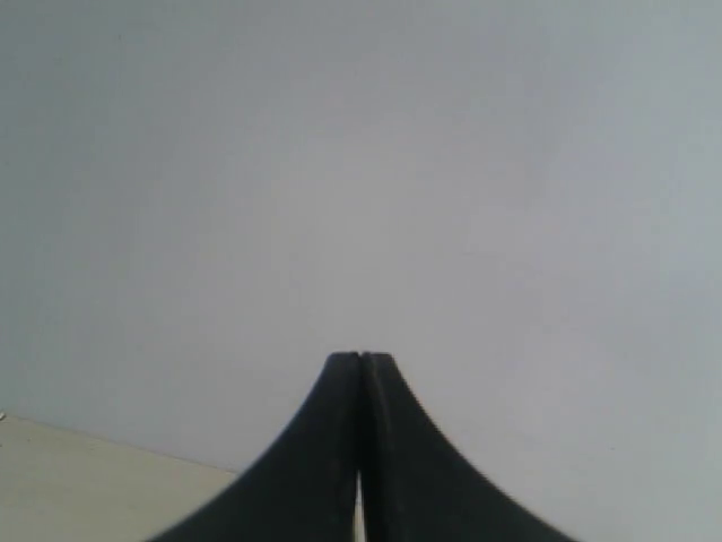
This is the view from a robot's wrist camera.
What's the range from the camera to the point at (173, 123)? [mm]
636 mm.
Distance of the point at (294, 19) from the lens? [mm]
606 mm.
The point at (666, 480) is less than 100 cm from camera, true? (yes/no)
Yes.
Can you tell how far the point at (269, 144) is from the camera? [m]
0.639 m.
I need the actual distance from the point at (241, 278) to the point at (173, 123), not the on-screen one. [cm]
19.6 cm.
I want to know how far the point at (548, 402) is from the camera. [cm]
71.5 cm.
